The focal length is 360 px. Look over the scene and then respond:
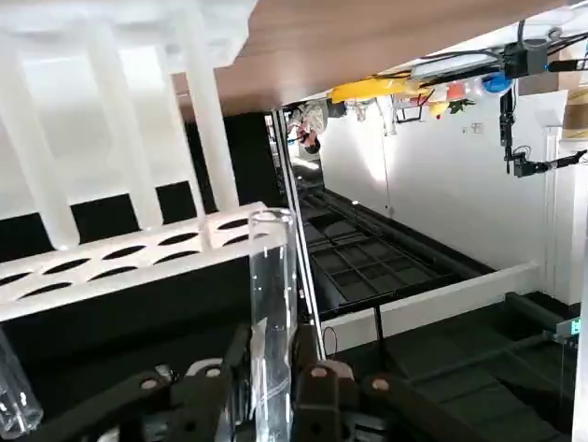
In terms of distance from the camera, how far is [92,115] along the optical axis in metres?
0.16

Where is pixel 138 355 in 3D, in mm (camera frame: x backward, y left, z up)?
(-1431, 619, -536)

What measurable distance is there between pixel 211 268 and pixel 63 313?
55.8 cm

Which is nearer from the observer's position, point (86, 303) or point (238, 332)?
point (238, 332)

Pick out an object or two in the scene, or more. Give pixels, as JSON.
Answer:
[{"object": "clear glass tube", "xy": [273, 315]}]

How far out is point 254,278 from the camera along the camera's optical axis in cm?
13.8

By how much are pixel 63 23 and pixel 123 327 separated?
1495mm

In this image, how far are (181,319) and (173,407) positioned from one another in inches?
57.44

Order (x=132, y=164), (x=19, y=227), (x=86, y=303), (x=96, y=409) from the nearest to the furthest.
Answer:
(x=96, y=409) < (x=132, y=164) < (x=19, y=227) < (x=86, y=303)

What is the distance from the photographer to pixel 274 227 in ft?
0.44

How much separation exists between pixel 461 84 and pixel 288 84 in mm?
638

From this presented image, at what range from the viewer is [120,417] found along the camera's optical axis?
0.09 meters

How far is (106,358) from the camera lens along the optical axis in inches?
55.24

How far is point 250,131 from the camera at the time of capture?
1.36 meters

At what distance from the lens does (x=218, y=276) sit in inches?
56.97

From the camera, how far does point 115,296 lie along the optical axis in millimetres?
1366

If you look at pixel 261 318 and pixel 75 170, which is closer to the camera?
pixel 261 318

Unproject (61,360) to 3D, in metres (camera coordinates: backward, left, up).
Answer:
(-1.363, 0.885, -0.529)
